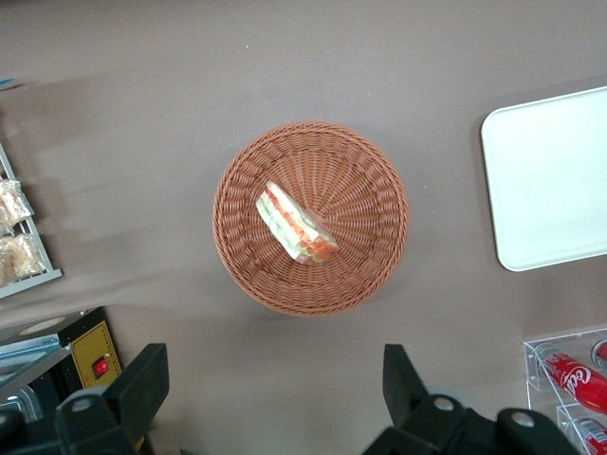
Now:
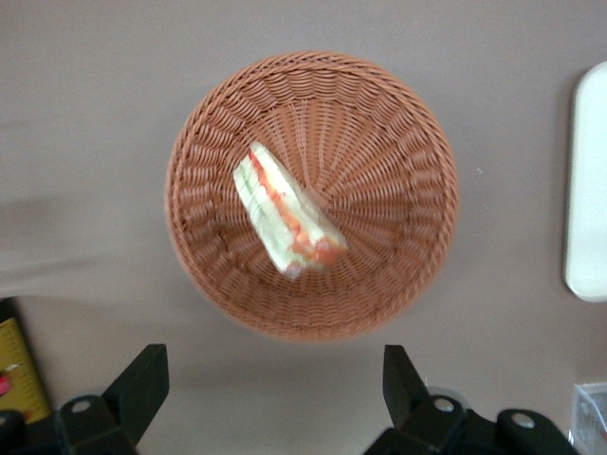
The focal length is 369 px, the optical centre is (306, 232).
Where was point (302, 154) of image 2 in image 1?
[301, 187]
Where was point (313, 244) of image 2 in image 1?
[313, 242]
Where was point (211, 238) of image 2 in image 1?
[243, 250]
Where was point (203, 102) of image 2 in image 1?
[235, 159]
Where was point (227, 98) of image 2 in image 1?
[250, 155]
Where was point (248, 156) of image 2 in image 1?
[265, 191]
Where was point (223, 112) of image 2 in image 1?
[247, 164]
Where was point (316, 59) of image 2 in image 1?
[305, 126]
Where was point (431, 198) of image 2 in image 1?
[391, 208]
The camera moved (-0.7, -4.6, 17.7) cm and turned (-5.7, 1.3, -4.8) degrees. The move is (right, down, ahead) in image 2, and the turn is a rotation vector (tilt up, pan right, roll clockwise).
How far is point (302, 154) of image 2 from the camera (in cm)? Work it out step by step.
Match in image 1: (301, 187)
Lens distortion: small
With the camera's turn undone = (301, 187) rotated by (5.7, -1.3, 4.8) degrees = (298, 149)
Parallax in y = 149 − 154 = -5 px, too small to triangulate
Estimated depth ≈ 39.7 cm
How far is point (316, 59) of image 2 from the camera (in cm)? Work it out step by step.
Match in image 1: (305, 126)
Lens distortion: small
With the camera's turn undone = (305, 126) rotated by (5.7, -1.3, 4.8) degrees = (307, 85)
Parallax in y = 85 − 59 = 26 px
Pixels from centre = 85 − 232 = -147 px
Depth = (focal length × move down − pixels from centre × move ahead) / parallax = (369 × (-4.6) − (-147) × 17.7) / 26 = (-1697.4 − (-2601.9)) / 26 = 904.5 / 26 = 34.8 cm
